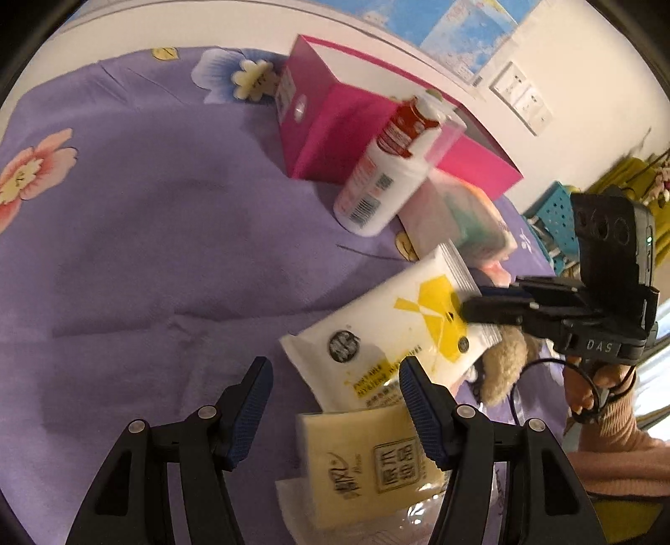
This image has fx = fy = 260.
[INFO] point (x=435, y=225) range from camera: 18.9 centimeters
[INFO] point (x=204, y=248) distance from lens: 13.4 centimeters
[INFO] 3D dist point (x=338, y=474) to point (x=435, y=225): 18.0 centimeters
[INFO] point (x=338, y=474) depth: 8.5 centimeters
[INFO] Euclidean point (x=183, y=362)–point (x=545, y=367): 37.0 centimeters
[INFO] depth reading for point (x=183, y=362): 10.4 centimeters
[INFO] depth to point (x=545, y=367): 24.1 centimeters
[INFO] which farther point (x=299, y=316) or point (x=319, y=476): point (x=299, y=316)
